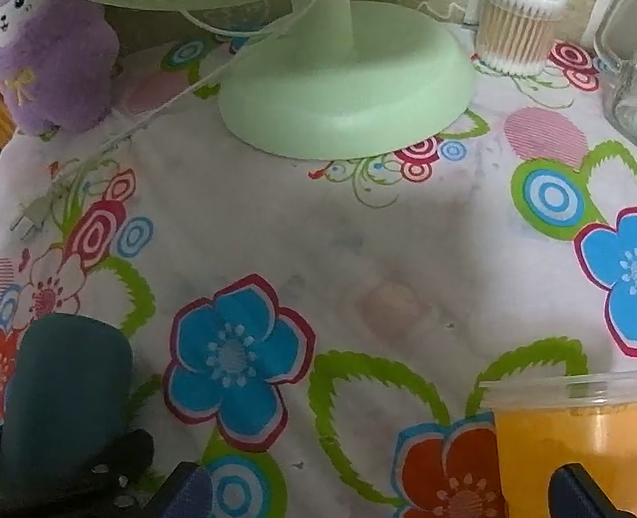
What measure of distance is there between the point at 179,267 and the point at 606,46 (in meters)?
0.330

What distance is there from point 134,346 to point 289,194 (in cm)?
12.0

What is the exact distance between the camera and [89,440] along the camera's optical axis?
0.470 ft

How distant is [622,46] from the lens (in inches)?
8.69

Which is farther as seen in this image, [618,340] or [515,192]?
[515,192]

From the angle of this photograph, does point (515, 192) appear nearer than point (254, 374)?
No

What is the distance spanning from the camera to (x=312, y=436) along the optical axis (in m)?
0.171

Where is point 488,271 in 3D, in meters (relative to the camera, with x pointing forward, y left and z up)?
(0.195, -0.084, -0.004)

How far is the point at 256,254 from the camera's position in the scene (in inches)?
8.64

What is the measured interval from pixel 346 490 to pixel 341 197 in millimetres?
150

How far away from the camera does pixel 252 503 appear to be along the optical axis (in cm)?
16.1

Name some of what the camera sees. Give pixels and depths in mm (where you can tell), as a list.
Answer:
- cotton swab jar (520, 27): 230 mm
- orange cup (537, 501): 106 mm
- purple plush toy (45, 65)

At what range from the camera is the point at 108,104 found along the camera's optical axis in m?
0.312

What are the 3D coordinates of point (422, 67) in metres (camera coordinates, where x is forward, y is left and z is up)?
(0.246, -0.062, 0.128)

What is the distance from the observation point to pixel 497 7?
0.747ft

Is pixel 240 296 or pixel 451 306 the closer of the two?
pixel 451 306

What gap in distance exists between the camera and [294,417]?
0.177 metres

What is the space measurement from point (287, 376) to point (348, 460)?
0.048m
